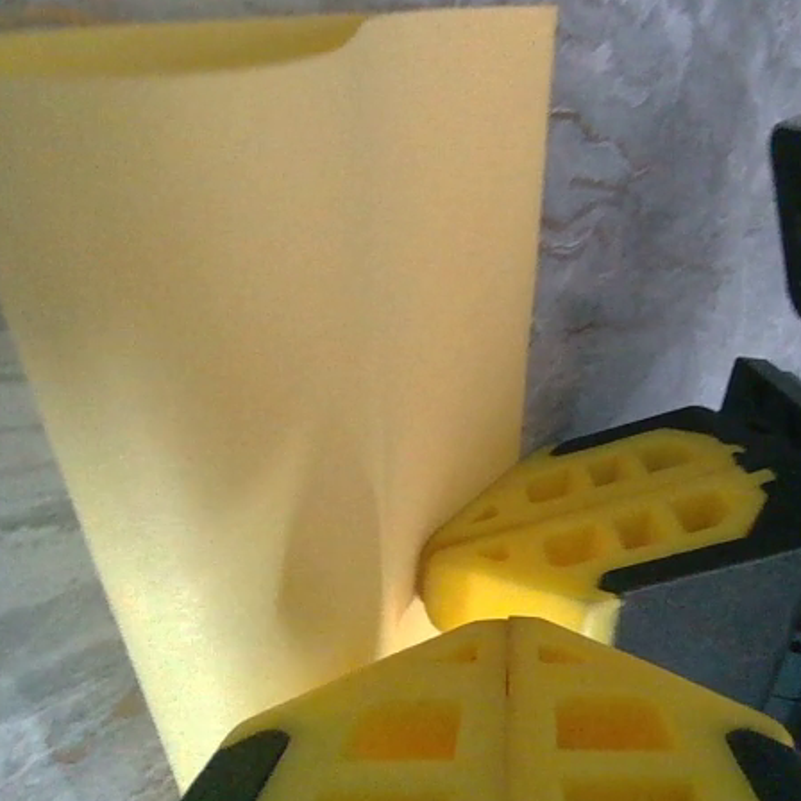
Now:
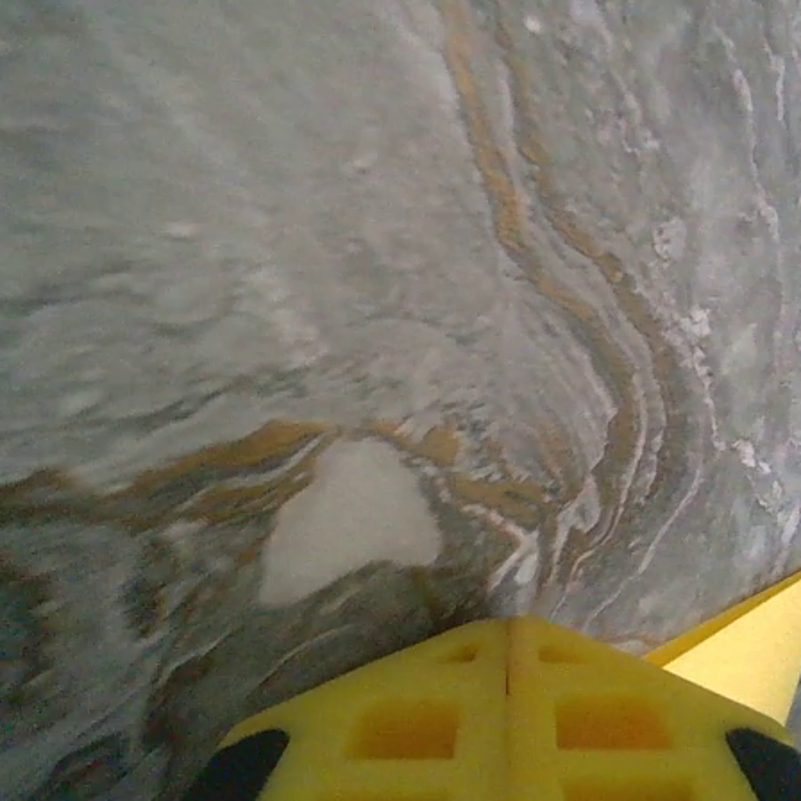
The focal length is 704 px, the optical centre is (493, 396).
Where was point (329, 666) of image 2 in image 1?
moved
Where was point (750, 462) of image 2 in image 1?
out of view
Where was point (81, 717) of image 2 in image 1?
out of view
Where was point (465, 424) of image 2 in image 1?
out of view
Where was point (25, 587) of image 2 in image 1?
out of view
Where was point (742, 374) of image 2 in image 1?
out of view
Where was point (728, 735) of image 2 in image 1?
on the gripper
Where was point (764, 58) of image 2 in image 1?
out of view
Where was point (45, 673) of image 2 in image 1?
out of view
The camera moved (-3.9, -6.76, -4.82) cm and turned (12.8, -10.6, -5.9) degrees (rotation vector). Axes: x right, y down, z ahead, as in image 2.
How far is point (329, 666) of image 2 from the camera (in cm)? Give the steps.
Same point in image 1: it moved, so can't triangulate
Depth ≈ 7.8 cm
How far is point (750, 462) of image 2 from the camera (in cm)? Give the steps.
Same point in image 1: out of view, so can't triangulate
Depth ≈ 12.5 cm
